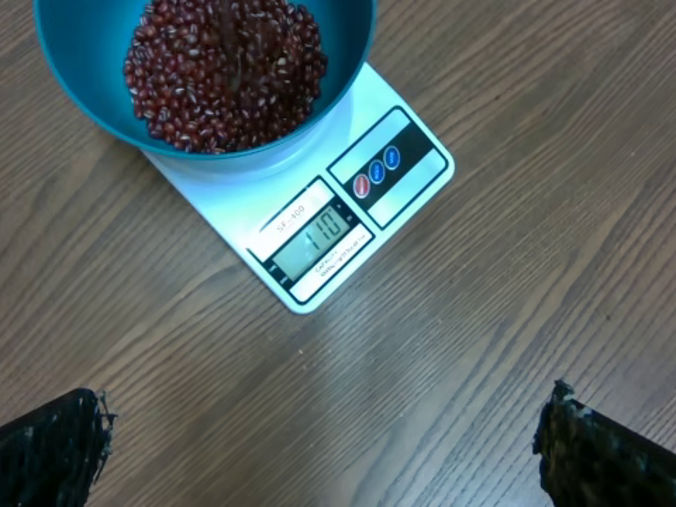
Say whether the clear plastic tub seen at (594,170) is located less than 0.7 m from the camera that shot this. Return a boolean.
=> I'd need a view that shows the clear plastic tub, and this one doesn't.
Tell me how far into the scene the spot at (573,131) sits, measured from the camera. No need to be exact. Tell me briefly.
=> Roughly 0.34 m.
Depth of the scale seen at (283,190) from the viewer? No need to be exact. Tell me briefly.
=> Somewhere near 0.30 m.
